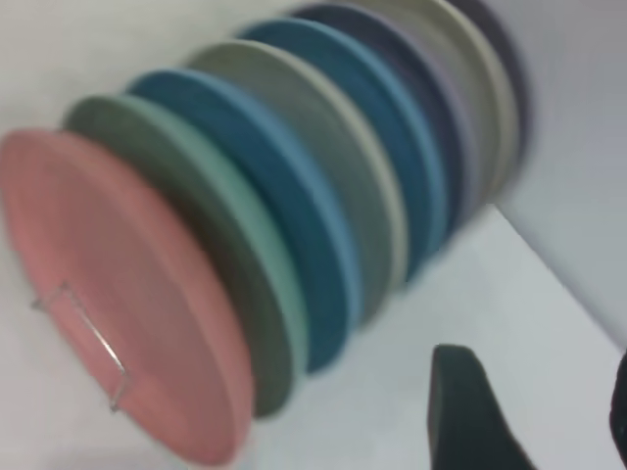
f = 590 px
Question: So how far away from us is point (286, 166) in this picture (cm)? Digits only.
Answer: 26.7

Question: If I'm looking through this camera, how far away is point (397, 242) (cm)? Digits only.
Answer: 31.3

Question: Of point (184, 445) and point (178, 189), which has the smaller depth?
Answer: point (178, 189)

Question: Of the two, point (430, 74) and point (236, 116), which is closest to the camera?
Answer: point (236, 116)

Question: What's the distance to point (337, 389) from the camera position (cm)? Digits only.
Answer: 46.3

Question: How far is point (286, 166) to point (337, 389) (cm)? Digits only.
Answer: 24.8

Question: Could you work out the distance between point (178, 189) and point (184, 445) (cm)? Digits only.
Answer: 16.7

